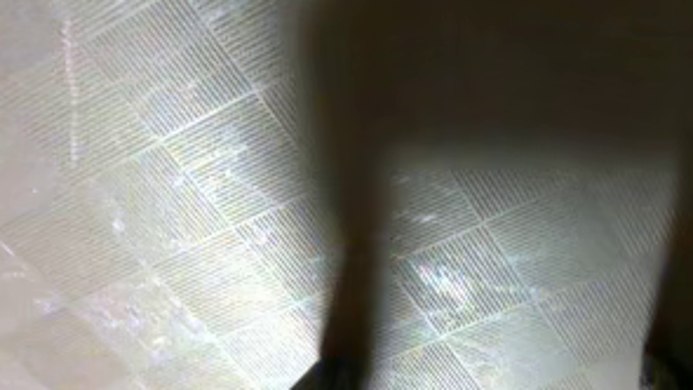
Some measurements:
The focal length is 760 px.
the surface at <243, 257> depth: 92 millimeters
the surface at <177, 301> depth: 97 millimeters
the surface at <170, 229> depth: 91 millimeters
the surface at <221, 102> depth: 81 millimeters
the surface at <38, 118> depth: 86 millimeters
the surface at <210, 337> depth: 99 millimeters
